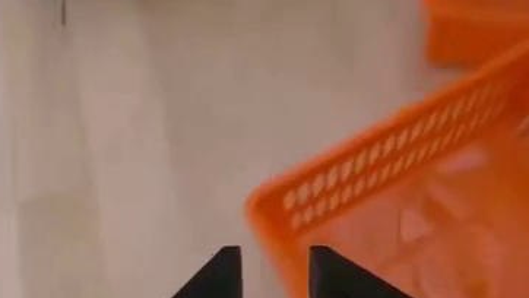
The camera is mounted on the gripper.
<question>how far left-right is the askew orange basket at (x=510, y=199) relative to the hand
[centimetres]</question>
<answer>right 12.5 centimetres</answer>
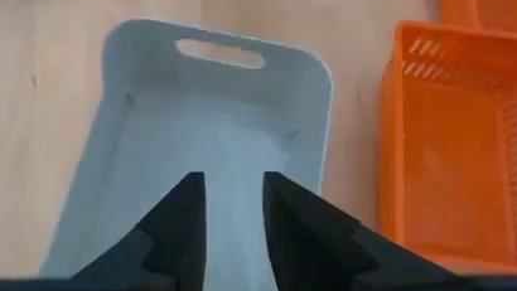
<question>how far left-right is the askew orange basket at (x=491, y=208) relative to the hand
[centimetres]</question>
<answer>right 19.7 centimetres</answer>
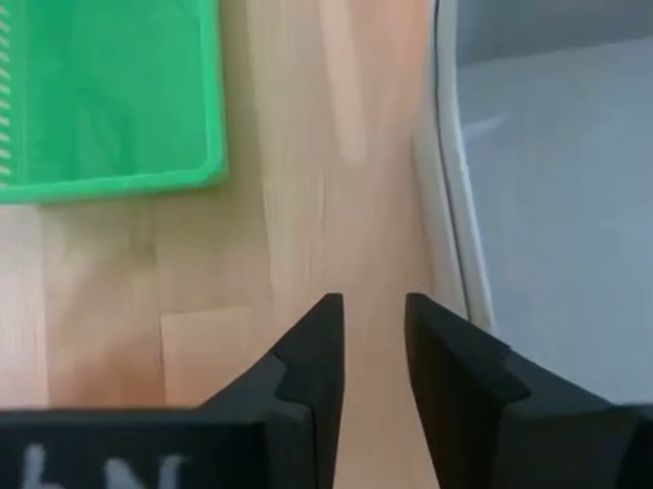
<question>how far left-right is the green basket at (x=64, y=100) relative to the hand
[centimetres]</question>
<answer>left 13.0 centimetres</answer>
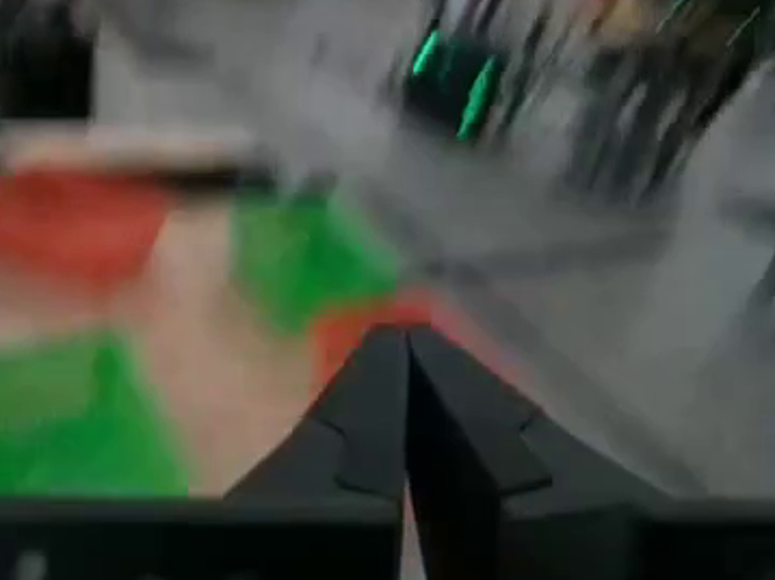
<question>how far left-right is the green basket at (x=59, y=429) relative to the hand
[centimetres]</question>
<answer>left 19.0 centimetres</answer>
